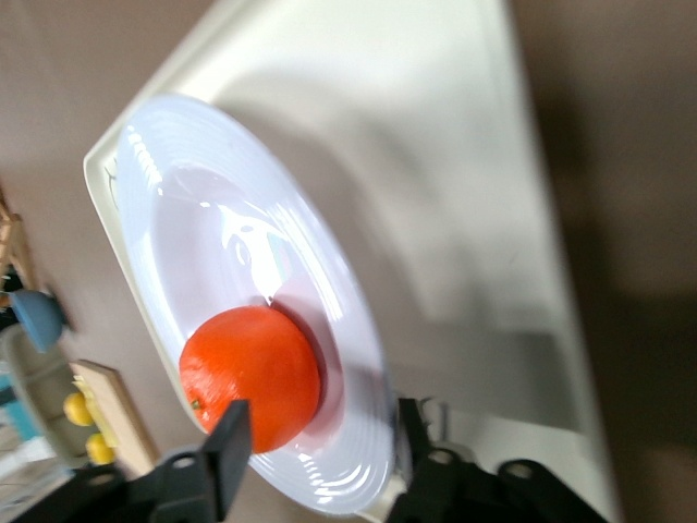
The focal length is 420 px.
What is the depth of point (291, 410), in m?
0.190
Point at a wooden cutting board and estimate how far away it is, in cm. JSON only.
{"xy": [136, 452], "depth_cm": 74.2}
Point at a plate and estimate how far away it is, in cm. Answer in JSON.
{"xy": [223, 233], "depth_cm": 22.3}
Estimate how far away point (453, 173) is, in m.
0.136
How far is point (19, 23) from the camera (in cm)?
37.3
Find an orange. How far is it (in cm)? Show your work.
Pixel: (251, 354)
Opposite edges: (219, 314), (284, 443)
Size in the image = sqrt((284 - 219)^2 + (443 - 314)^2) = 144 px
Physical size: about 6.8 cm
Depth = focal length * physical size / size in the image = 420 * 6.8 / 144 = 19.8 cm
